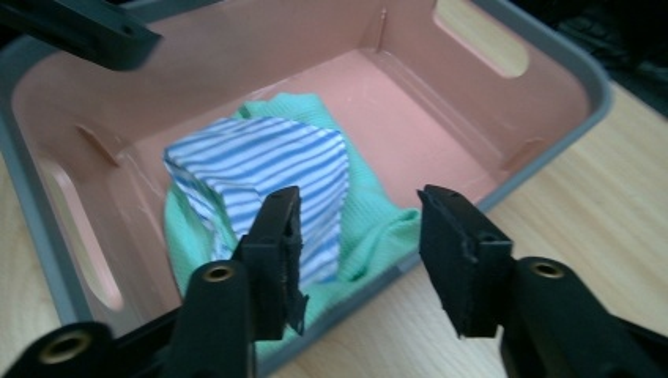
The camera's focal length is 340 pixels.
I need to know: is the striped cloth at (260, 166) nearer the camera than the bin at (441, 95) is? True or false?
true
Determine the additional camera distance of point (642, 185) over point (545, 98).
0.050 m
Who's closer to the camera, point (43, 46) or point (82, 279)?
point (82, 279)
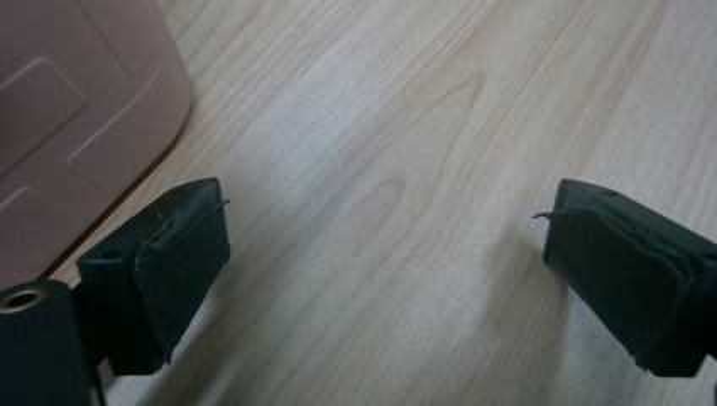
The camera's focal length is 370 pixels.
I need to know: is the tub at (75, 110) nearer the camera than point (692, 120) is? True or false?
true
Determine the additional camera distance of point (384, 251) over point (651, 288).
0.038 m
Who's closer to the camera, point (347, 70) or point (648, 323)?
point (648, 323)
